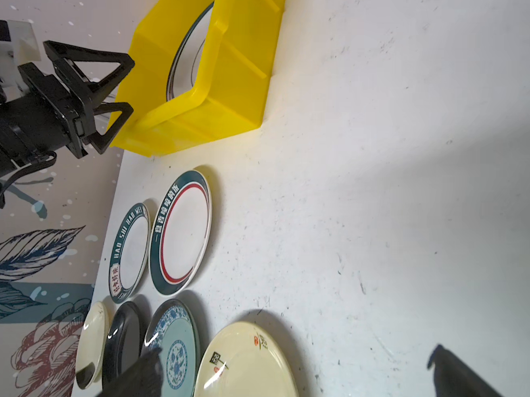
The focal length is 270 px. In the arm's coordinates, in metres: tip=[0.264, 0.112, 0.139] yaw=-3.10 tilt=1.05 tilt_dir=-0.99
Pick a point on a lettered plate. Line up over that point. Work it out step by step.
Lettered plate: pixel (182, 223)
Going straight down, the gripper lands at: (421, 342)
Offset right in the picture ≈ -0.334 m
Offset up in the picture ≈ 0.150 m
Picture right, in the arm's axes = (cos(yaw), sin(yaw)) = (cos(-3.10), sin(-3.10)) = (-0.999, -0.042)
Picture up, in the arm's axes = (-sin(yaw), cos(yaw)) = (0.042, -0.999)
Move = offset right * picture right + offset up * picture up = -0.334 * (-0.999, -0.042) + 0.150 * (0.042, -0.999) = (0.340, -0.136) m
Goal = tip + move = (0.264, 0.112) + (0.340, -0.136) = (0.604, -0.024) m
Distance to move = sqrt(0.340^2 + (-0.136)^2) = 0.366 m
Lined up already (within 0.02 m)? 0.366 >= 0.02, so no
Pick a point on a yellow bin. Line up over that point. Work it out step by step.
Yellow bin: pixel (220, 109)
Going straight down, the gripper lands at: (421, 342)
Offset right in the picture ≈ -0.163 m
Offset up in the picture ≈ 0.229 m
Picture right, in the arm's axes = (cos(yaw), sin(yaw)) = (cos(-3.10), sin(-3.10)) = (-0.999, -0.042)
Picture up, in the arm's axes = (-sin(yaw), cos(yaw)) = (0.042, -0.999)
Move = offset right * picture right + offset up * picture up = -0.163 * (-0.999, -0.042) + 0.229 * (0.042, -0.999) = (0.172, -0.222) m
Goal = tip + move = (0.264, 0.112) + (0.172, -0.222) = (0.436, -0.110) m
Distance to move = sqrt(0.172^2 + (-0.222)^2) = 0.281 m
Lined up already (within 0.02 m)? 0.281 >= 0.02, so no
